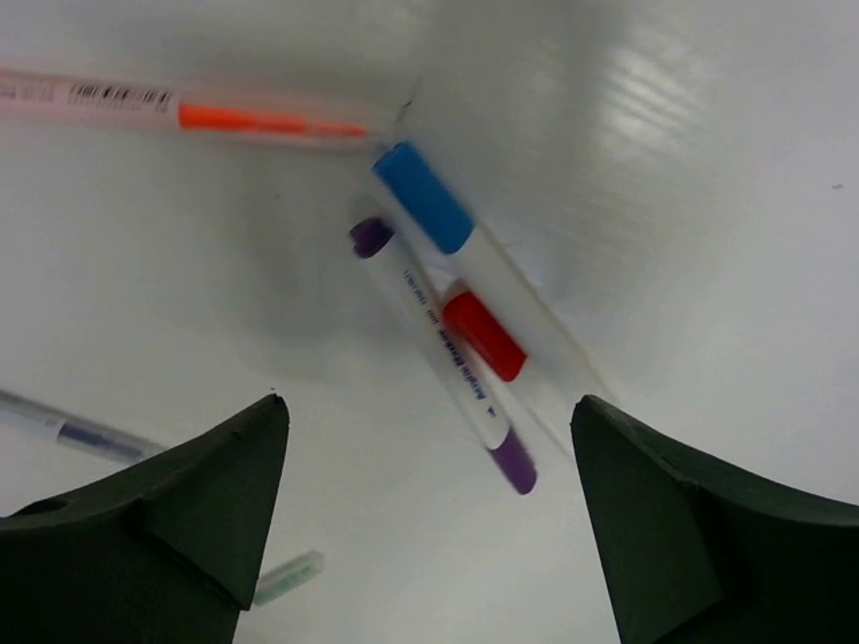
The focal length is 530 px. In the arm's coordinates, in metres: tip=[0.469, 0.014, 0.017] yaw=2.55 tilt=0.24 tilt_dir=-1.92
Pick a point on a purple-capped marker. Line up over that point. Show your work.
Purple-capped marker: pixel (392, 264)
Where the gripper would land: (435, 343)
Error right in the picture ≈ -0.013 m
Error up in the picture ≈ 0.029 m
Picture right, in the arm's axes = (cos(yaw), sin(yaw)) = (cos(2.55), sin(2.55)) = (-0.830, 0.558)
Picture up, in the arm's axes = (-sin(yaw), cos(yaw)) = (-0.558, -0.830)
Move = error right × picture right + error up × picture up = -0.013 × (-0.830, 0.558) + 0.029 × (-0.558, -0.830) = (-0.005, -0.031) m
Target = tip + move = (0.469, 0.014) + (-0.005, -0.031) = (0.464, -0.017) m
Distance to move = √((-0.005)² + (-0.031)²) = 0.031 m
Already lined up (within 0.02 m)? 0.031 ≥ 0.02, so no
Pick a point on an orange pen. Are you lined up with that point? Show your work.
Orange pen: pixel (28, 94)
Where the gripper would land: (435, 343)
Error right in the picture ≈ -0.103 m
Error up in the picture ≈ 0.076 m
Picture right, in the arm's axes = (cos(yaw), sin(yaw)) = (cos(2.55), sin(2.55)) = (-0.830, 0.558)
Picture up, in the arm's axes = (-sin(yaw), cos(yaw)) = (-0.558, -0.830)
Move = error right × picture right + error up × picture up = -0.103 × (-0.830, 0.558) + 0.076 × (-0.558, -0.830) = (0.043, -0.121) m
Target = tip + move = (0.469, 0.014) + (0.043, -0.121) = (0.512, -0.107) m
Distance to move = √(0.043² + (-0.121)²) = 0.128 m
Lined up (within 0.02 m)? 0.128 ≥ 0.02, so no
